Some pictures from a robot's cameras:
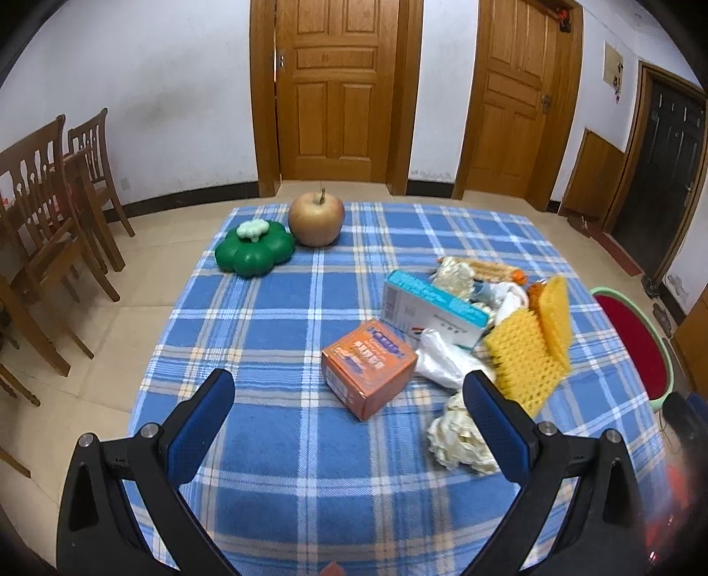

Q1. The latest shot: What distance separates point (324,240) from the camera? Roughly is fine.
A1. Maybe 32 cm.

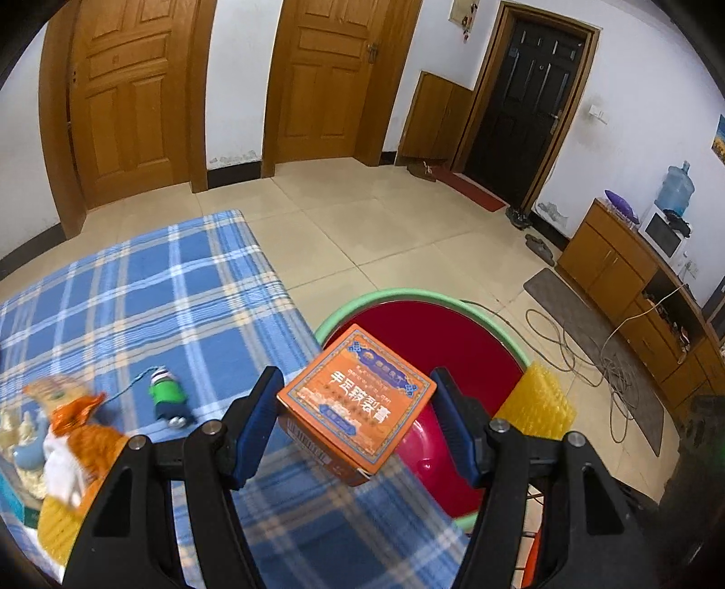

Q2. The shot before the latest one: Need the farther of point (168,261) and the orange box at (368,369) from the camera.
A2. Probably point (168,261).

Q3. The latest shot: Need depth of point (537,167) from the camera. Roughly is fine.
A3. Somewhere near 185 cm.

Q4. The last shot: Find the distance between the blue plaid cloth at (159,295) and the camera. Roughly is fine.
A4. Roughly 21 cm from the viewpoint.

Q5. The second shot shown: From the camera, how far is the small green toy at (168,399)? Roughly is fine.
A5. It's roughly 14 cm from the lens.

